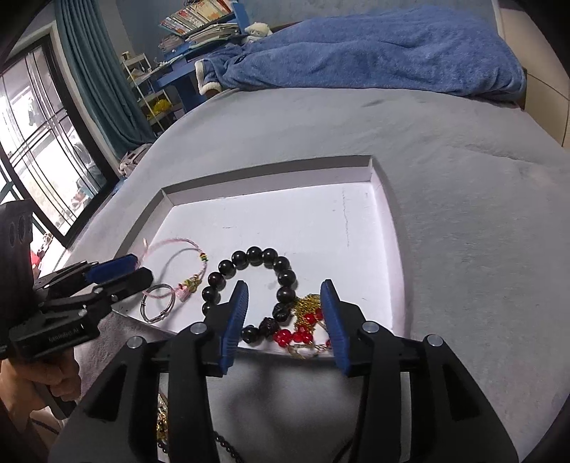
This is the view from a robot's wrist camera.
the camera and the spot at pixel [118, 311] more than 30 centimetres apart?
No
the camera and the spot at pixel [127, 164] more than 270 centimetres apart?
No
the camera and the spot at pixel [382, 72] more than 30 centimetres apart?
Yes
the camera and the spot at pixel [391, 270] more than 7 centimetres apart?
Yes
